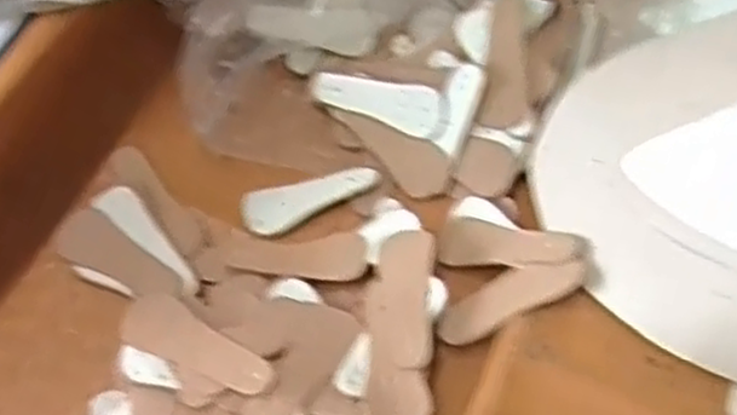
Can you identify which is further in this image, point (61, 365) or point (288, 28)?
point (288, 28)

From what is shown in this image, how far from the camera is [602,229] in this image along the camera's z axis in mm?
374

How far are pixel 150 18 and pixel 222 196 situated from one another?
0.287 ft

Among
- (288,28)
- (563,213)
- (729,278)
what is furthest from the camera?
(288,28)

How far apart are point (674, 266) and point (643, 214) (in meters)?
0.025

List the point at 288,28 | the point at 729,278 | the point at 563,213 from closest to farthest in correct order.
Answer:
the point at 729,278 → the point at 563,213 → the point at 288,28

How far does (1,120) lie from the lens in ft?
1.127

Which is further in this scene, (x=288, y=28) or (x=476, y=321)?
(x=288, y=28)

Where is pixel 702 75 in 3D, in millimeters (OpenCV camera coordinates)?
(136, -54, 372)

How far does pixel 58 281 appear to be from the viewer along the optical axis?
0.384 metres

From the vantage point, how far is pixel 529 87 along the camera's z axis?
407 mm

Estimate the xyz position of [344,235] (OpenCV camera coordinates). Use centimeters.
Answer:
(-1.0, 1.2, 39.2)

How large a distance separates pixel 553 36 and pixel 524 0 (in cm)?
2.1

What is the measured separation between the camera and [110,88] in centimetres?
40.7

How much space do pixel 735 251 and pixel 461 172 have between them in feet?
0.395

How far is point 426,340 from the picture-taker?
0.355 meters

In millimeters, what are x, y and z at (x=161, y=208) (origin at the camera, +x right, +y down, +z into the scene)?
(-90, 1, 399)

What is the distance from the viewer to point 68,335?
37.5cm

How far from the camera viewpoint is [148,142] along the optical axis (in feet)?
1.377

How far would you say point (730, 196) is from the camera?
35.4cm

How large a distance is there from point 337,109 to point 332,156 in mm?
22

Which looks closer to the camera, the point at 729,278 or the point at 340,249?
the point at 729,278
